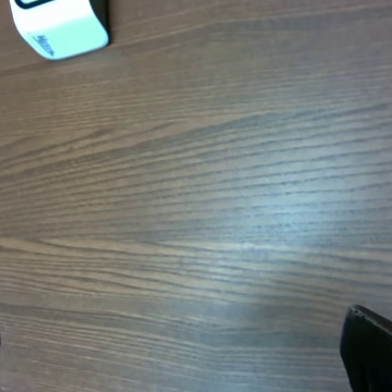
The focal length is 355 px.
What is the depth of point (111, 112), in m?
0.384
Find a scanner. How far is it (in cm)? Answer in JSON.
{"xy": [60, 24], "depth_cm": 36.0}
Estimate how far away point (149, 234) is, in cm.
35.0
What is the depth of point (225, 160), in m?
0.336
